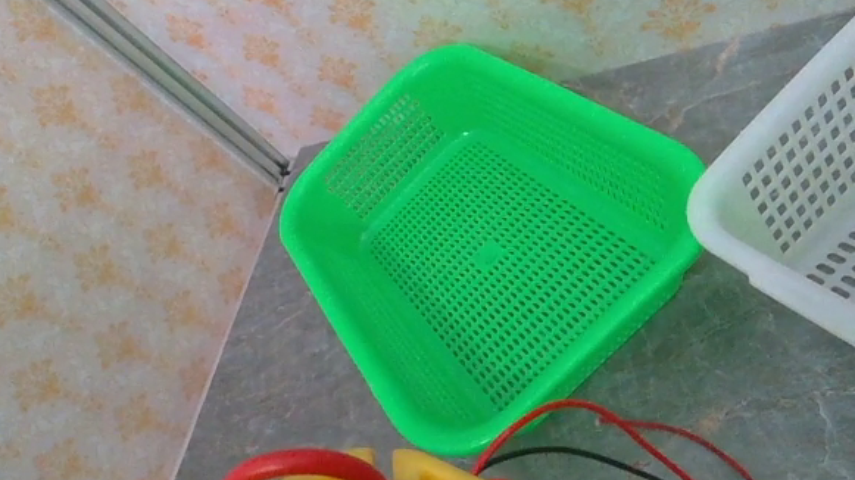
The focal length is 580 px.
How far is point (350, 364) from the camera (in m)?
0.580
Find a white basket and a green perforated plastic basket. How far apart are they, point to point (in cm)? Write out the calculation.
White basket: pixel (771, 206), depth ≈ 35.8 cm
Green perforated plastic basket: pixel (487, 231), depth ≈ 55.1 cm
Offset in the image plane ≈ 14.6 cm
Depth offset = 55.1 - 35.8 = 19.3 cm
Distance = √(offset in the image plane² + depth offset²) = √(14.6² + 19.3²) = 24.2 cm
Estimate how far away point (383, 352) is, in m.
0.456
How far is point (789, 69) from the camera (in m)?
0.460
